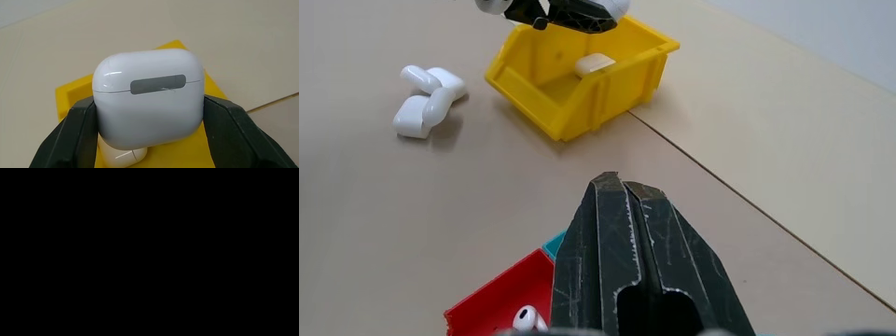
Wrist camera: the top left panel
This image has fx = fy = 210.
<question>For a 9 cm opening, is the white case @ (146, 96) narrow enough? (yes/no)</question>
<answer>Yes.</answer>
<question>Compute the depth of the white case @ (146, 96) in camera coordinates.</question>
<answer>8.5 cm.</answer>
